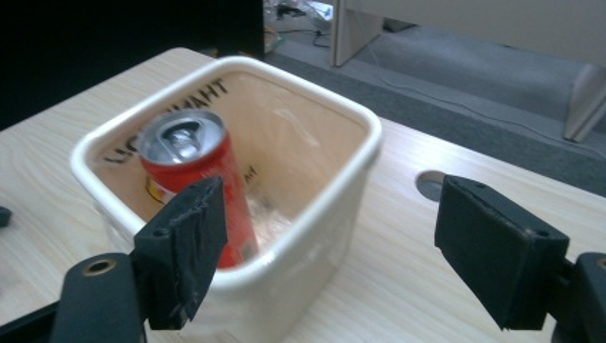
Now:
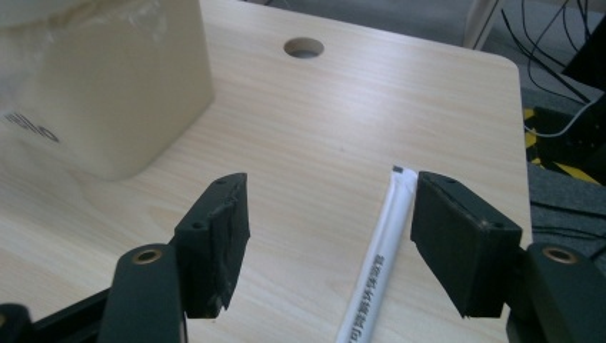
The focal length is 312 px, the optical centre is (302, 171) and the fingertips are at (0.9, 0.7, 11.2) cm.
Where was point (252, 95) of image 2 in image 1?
[386, 248]
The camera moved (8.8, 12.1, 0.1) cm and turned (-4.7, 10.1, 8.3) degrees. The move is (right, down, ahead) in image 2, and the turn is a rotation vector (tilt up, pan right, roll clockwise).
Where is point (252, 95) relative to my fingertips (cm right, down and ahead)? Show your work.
Match in image 1: (386, 248)
Lens distortion: small
With the camera's turn undone = (386, 248) rotated by (4.7, -10.1, -8.3) degrees = (336, 211)
Disparity in y = 211 - 95 = 116 px
Pixels from centre = 211 - 171 = 40 px
Depth = (focal length · move down - pixels from centre · move ahead) / disparity = (312 · 12.1 - 40 · 0.1) / 116 = (3775.2 - 4) / 116 = 3771.2 / 116 = 32.5 cm
Right of the camera = (x - centre x) · depth / focal length = (252 - 302) · 32.5 / 312 = -5.2 cm
Down from the camera = (y - centre y) · depth / focal length = (95 - 171) · 32.5 / 312 = -7.9 cm
Offset = (right, down, depth) - fingertips = (-5.2, -7.9, 32.5) - (0.9, 0.7, 11.2) = (-6.1, -8.6, 21.3) cm
Between the fingers? no
